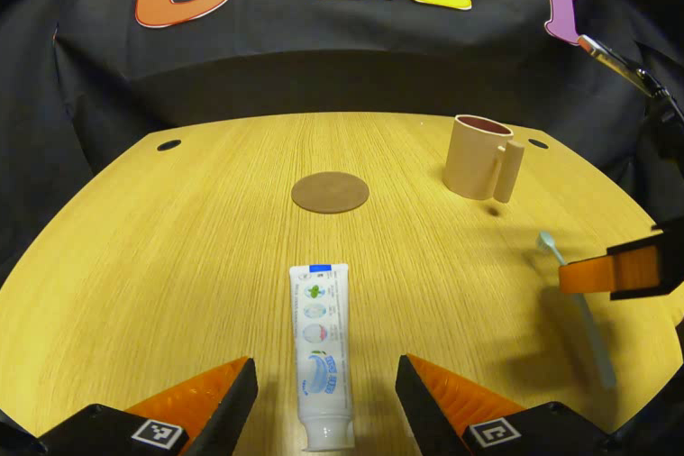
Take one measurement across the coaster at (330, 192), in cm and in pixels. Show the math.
True span ≈ 8.5 cm
Opposite edges: (291, 192), (369, 192)
Apparent span = 369 - 291 = 78 px
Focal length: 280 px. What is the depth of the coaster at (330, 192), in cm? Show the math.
Distance = focal length × true span / apparent span = 280 × 8.5 / 78 = 30.5 cm
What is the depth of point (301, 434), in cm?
13.1
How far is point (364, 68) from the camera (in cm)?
46.2
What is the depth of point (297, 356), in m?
0.155
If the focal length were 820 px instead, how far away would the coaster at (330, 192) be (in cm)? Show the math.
Distance = focal length × true span / apparent span = 820 × 8.5 / 78 = 89.4 cm
